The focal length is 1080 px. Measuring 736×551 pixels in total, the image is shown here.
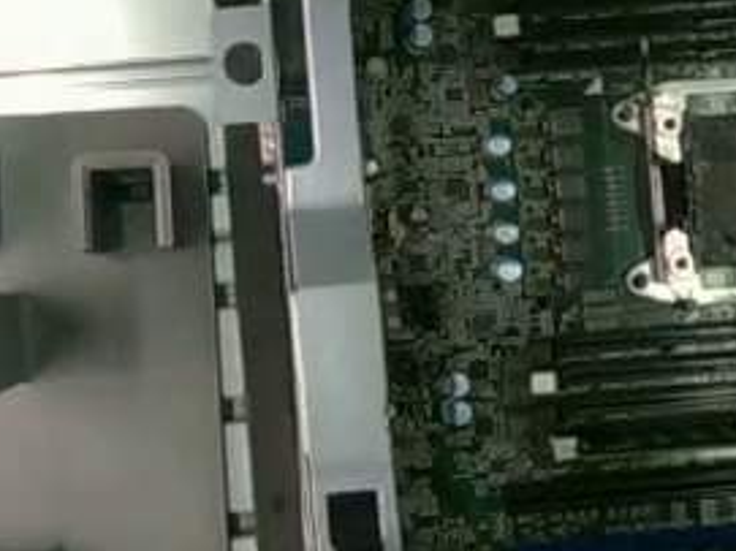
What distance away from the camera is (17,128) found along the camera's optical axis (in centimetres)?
36.1

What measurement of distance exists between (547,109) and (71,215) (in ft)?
0.540

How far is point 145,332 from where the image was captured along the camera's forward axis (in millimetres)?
365

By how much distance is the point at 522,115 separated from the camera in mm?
363

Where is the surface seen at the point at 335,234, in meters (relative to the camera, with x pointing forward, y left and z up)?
(0.216, 0.007, 0.008)

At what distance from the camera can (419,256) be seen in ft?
1.184

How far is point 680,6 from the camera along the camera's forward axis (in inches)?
14.41

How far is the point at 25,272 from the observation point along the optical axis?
361 mm

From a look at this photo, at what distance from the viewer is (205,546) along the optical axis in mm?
369

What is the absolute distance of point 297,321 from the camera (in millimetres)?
207

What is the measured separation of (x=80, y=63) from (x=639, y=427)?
227 millimetres

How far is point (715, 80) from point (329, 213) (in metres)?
0.200

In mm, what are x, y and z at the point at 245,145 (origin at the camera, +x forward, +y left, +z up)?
(355, 41, 43)

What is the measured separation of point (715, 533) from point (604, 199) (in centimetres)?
11.6

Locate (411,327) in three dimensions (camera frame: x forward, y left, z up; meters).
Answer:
(0.360, -0.014, -0.017)

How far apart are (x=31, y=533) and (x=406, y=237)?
162mm

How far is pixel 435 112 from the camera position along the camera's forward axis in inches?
14.22
